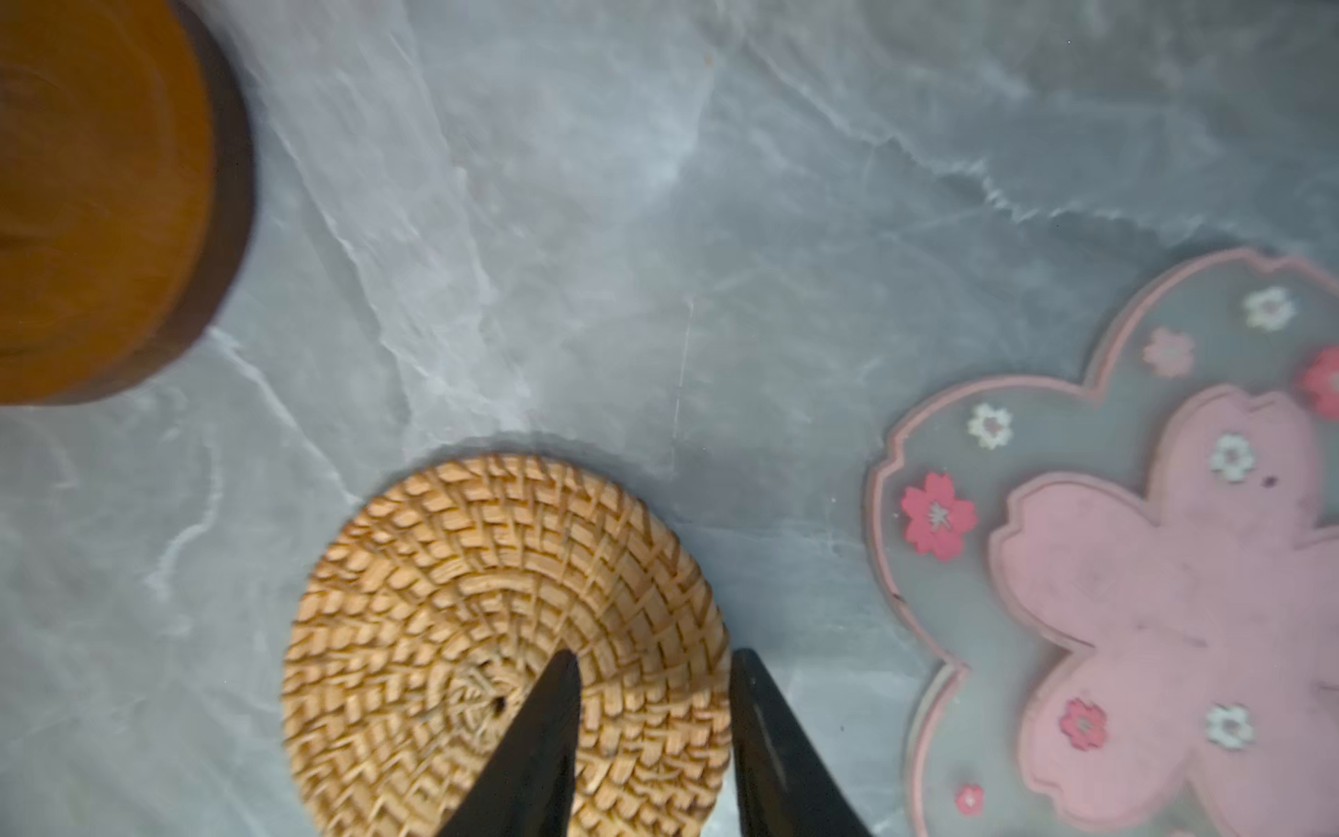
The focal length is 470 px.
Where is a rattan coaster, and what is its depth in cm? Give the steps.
Location: (504, 559)
Edge pixels: (290, 646), (727, 646)
Apparent size = 727 − 290 = 437 px
Real size ≈ 10.6 cm
Depth = focal length × real size / apparent size = 470 × 10.6 / 437 = 11.4 cm
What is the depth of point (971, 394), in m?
0.111
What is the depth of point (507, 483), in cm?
11.2
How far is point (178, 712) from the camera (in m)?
0.120
